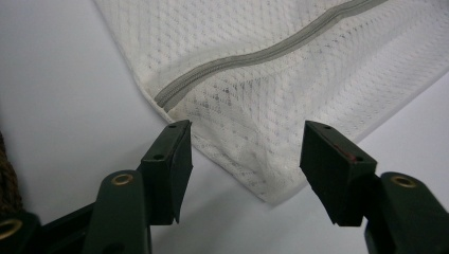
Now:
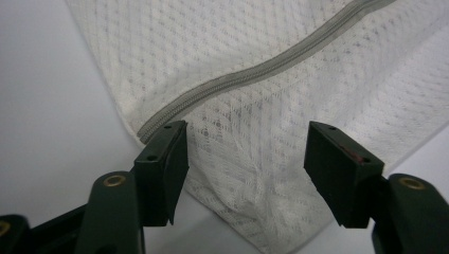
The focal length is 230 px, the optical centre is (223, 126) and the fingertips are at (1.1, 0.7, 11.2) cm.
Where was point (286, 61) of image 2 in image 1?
[279, 51]
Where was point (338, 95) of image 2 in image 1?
[320, 79]
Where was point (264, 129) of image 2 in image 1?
[261, 101]
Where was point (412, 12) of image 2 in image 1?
[376, 20]
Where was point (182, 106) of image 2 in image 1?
[196, 76]
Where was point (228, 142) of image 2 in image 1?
[236, 105]
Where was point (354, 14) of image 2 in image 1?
[332, 18]
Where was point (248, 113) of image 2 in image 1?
[249, 87]
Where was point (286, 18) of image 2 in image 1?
[279, 17]
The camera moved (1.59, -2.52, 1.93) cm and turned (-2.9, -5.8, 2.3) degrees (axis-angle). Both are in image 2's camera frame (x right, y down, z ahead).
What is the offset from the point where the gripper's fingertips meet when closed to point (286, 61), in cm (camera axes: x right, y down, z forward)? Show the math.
In image 1: (279, 51)
Lens distortion: small
Corrected for the turn = (279, 51) rotated by (2.9, 5.8, -2.3) degrees = (302, 33)
Disparity in y = 33 - 61 = -28 px
Pixels from centre = 33 - 126 = -93 px
Depth = (focal length · move down - pixels from centre · move ahead) / disparity = (230 · (-2.52) - (-93) · 1.93) / (-28) = (-579.6 - (-179.49)) / (-28) = -400.11 / (-28) = 14.3 cm
Right of the camera = (x - centre x) · depth / focal length = (286 - 223) · 14.3 / 230 = 3.9 cm
Down from the camera = (y - centre y) · depth / focal length = (61 - 126) · 14.3 / 230 = -4.0 cm
From the fingertips = (right, down, depth) - fingertips = (3.9, -4.0, 14.3) - (1.1, 0.7, 11.2) = (2.8, -4.7, 3.1) cm
Between the fingers? no
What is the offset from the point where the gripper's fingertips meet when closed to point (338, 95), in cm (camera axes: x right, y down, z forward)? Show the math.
In image 1: (320, 79)
Lens distortion: small
Corrected for the turn = (320, 79) rotated by (2.9, 5.8, -2.3) degrees = (348, 59)
Disparity in y = 59 - 95 = -36 px
Pixels from centre = 59 - 126 = -67 px
Depth = (focal length · move down - pixels from centre · move ahead) / disparity = (230 · (-2.52) - (-67) · 1.93) / (-36) = (-579.6 - (-129.31)) / (-36) = -450.29 / (-36) = 12.5 cm
Right of the camera = (x - centre x) · depth / focal length = (338 - 223) · 12.5 / 230 = 6.2 cm
Down from the camera = (y - centre y) · depth / focal length = (95 - 126) · 12.5 / 230 = -1.7 cm
From the fingertips = (right, down, depth) - fingertips = (6.2, -1.7, 12.5) - (1.1, 0.7, 11.2) = (5.1, -2.4, 1.3) cm
Between the fingers? no
